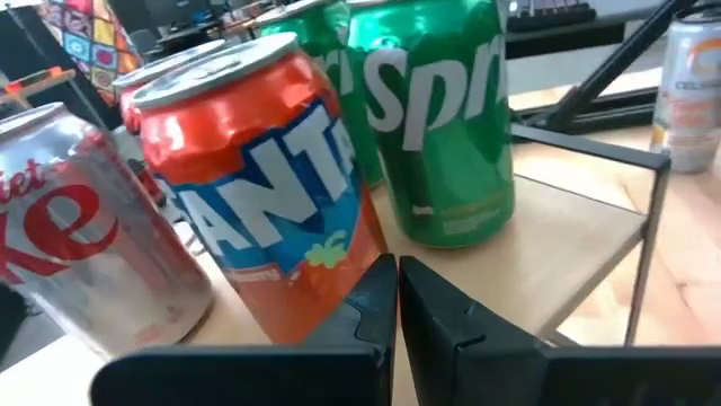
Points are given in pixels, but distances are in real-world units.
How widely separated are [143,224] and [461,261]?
0.498 ft

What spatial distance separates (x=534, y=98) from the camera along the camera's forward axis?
23.94 inches

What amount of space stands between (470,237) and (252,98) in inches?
4.69

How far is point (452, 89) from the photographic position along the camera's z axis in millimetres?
136

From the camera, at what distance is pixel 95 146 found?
0.15 m

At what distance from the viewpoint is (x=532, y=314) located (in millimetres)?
150

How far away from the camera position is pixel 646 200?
374 mm

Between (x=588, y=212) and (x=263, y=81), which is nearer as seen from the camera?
(x=263, y=81)

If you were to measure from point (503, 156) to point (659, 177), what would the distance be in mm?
65

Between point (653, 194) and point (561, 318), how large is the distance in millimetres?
69

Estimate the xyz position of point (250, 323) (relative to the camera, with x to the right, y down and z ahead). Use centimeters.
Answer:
(-5.9, 6.1, 18.9)

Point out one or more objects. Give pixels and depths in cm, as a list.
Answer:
- Diet Coke can [85, 248]: 14.7 cm
- Sprite can [434, 124]: 14.4 cm

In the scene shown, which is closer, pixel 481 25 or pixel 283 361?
pixel 283 361

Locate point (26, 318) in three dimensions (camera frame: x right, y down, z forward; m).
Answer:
(-1.892, 0.628, 2.029)

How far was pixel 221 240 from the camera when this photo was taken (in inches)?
4.83

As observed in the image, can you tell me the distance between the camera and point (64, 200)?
0.14 m

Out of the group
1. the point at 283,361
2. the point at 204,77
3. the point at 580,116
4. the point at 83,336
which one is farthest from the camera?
the point at 580,116

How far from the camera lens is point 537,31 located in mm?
710
